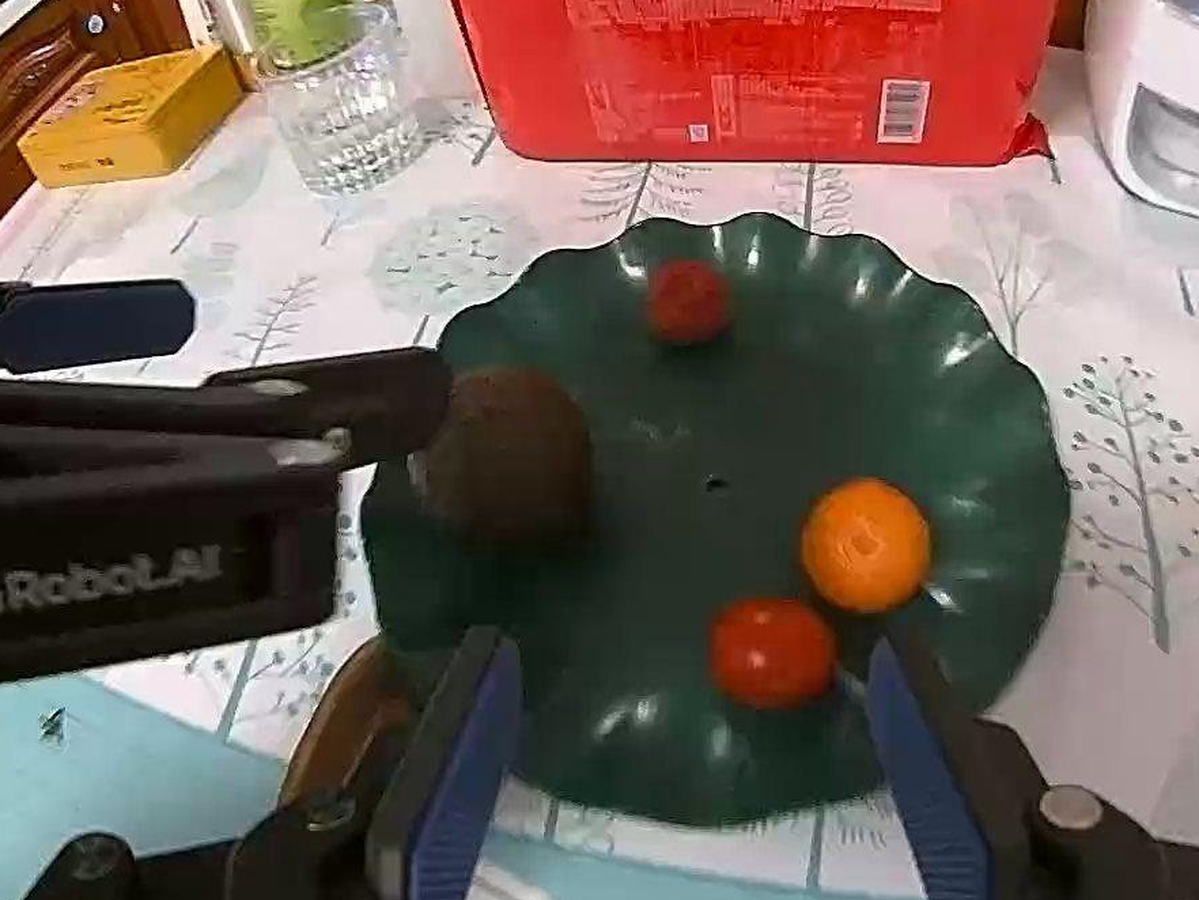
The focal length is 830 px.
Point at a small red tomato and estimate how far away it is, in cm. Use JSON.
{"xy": [770, 650], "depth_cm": 23.2}
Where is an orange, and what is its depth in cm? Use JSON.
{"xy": [867, 540], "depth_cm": 24.1}
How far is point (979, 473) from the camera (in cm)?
27.4
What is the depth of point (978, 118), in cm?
37.1
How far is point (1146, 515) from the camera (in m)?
0.277
